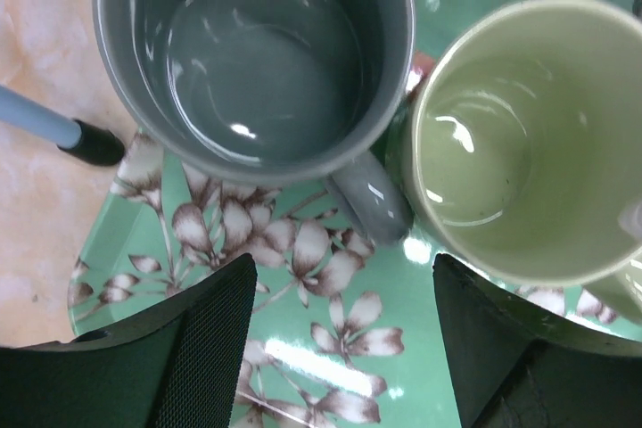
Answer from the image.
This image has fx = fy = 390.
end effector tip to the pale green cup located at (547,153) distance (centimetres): 11.1
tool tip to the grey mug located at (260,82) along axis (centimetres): 8.5
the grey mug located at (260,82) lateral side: left
